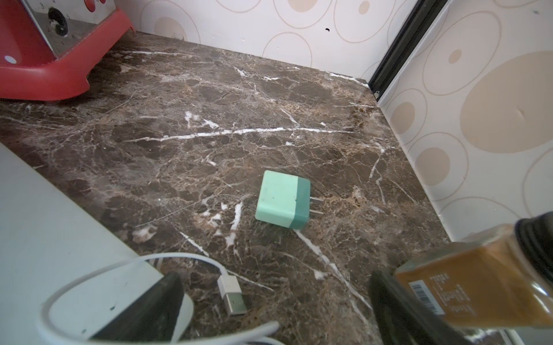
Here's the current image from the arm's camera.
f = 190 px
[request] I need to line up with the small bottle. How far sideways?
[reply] Right by 121mm
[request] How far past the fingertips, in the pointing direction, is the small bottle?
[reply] 13mm
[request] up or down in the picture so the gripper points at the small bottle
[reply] Down
